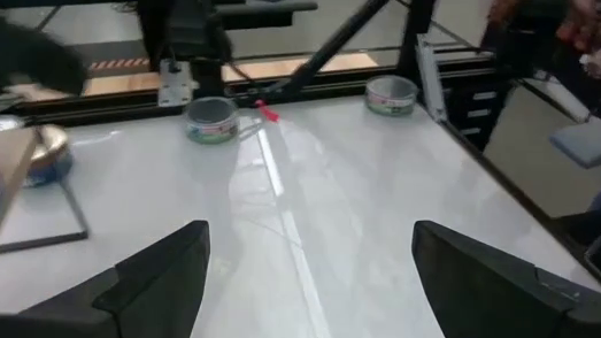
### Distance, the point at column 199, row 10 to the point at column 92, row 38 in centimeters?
Straight line: 268.9 cm.

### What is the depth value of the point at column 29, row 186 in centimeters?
46.0 cm.

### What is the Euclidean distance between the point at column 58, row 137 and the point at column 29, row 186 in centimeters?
Somewhere around 7.3 cm.

